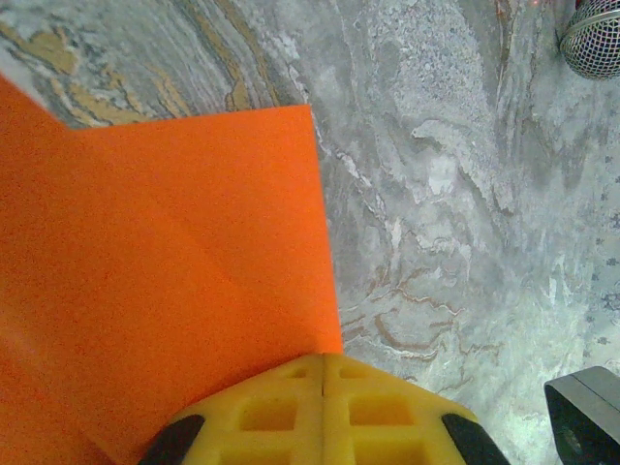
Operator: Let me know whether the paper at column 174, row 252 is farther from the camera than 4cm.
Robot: Yes
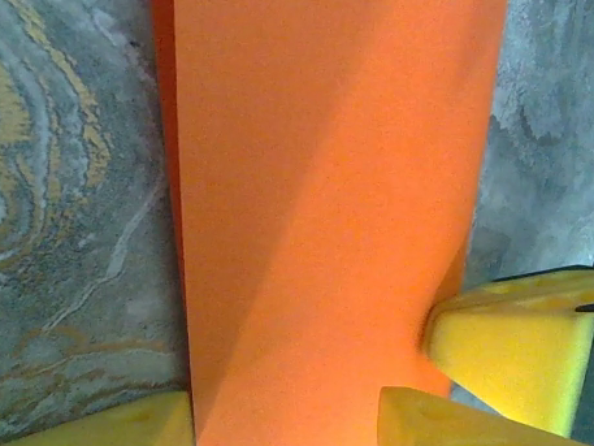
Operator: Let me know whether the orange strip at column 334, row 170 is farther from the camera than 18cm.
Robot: No
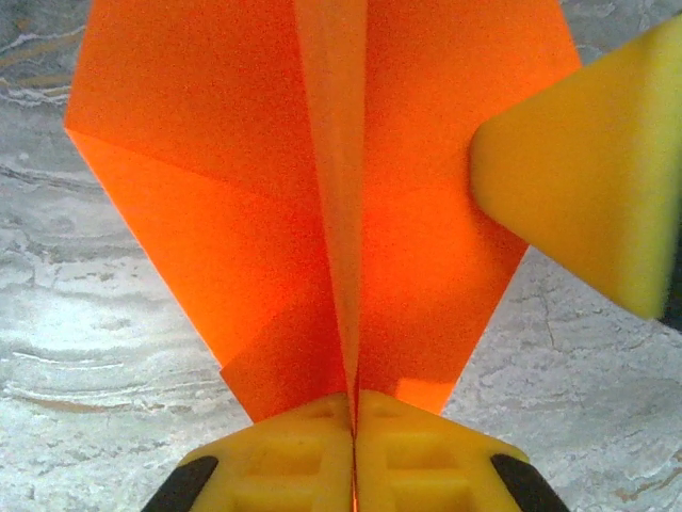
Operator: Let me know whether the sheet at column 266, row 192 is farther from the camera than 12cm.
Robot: No
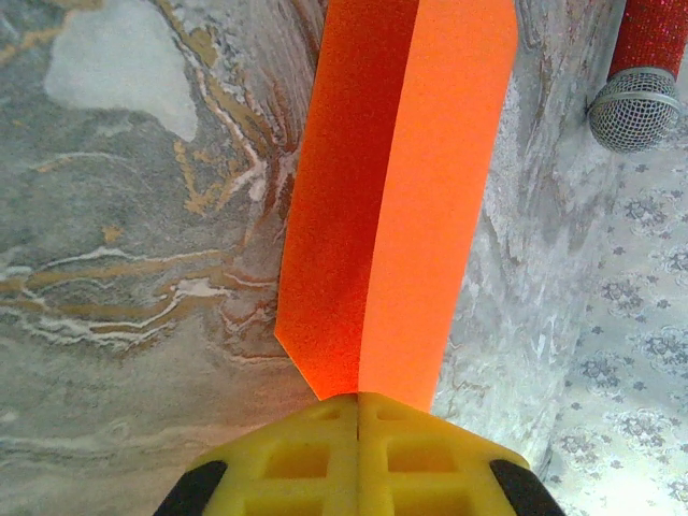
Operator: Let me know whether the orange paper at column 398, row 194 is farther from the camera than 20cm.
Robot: No
